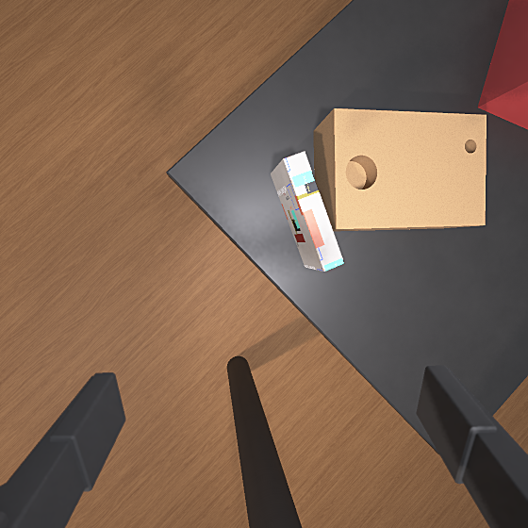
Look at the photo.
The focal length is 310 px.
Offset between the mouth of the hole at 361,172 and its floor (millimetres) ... 26
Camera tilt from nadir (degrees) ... 10
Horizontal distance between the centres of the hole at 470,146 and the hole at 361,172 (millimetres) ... 144
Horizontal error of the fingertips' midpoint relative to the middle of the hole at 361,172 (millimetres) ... 201
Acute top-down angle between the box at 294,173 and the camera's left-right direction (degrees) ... 69
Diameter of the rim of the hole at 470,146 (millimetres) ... 16
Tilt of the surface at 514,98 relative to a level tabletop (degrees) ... 90
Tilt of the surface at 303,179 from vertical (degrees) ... 90
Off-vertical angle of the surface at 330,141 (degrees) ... 1
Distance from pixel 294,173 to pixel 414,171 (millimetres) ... 145
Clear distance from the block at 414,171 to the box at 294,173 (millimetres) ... 5
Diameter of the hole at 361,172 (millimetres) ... 38
